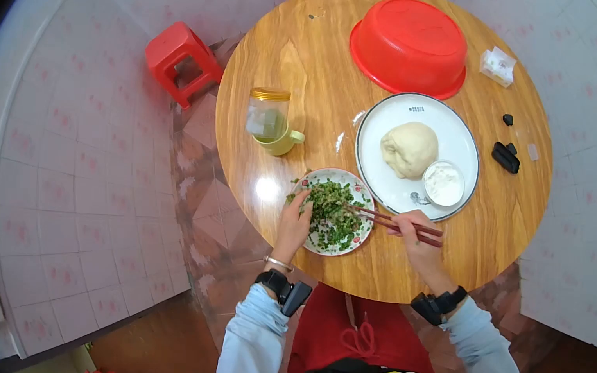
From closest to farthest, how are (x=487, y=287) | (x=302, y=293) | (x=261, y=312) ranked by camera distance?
(x=261, y=312)
(x=302, y=293)
(x=487, y=287)

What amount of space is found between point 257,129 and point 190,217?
1176 mm

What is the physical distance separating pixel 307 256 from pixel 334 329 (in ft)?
0.633

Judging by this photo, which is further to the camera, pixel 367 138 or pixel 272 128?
pixel 367 138

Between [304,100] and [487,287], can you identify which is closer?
[304,100]

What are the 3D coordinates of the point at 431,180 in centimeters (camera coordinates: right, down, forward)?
(30.2, -1.7, 49.1)

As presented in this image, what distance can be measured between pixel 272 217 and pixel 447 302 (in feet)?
1.429

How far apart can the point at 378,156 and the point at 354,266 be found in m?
0.275

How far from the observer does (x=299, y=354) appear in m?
0.417

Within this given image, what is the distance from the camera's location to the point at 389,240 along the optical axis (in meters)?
0.546

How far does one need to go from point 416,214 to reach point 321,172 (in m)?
0.261

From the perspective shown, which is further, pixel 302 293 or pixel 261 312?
pixel 302 293

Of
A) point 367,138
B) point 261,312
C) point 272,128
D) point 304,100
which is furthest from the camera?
point 304,100

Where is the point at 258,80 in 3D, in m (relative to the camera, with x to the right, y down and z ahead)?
(-0.126, -0.316, 0.669)

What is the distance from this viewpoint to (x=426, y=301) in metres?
0.344

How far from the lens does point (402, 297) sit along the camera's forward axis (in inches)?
20.36

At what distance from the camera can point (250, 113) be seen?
0.460 meters

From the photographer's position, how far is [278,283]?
39.0 centimetres

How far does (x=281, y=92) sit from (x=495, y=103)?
693 mm

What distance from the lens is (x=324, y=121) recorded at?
616mm

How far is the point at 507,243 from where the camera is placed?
1.624ft

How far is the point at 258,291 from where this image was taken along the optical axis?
37.0 cm

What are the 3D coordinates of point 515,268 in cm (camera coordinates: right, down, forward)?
(153.1, 58.0, 111.4)
